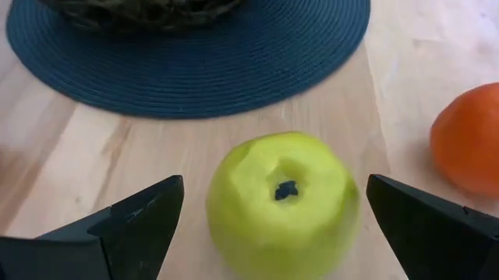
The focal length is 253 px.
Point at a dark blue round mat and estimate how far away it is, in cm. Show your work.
Pixel: (195, 70)
Endpoints: (19, 59), (346, 59)
Apparent size = 346 - 19 = 327 px
True size ≈ 28.5 cm
Depth = focal length × true size / apparent size = 253 × 28.5 / 327 = 22.1 cm
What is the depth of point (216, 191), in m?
0.11
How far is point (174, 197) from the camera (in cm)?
9.5
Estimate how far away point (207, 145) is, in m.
0.18
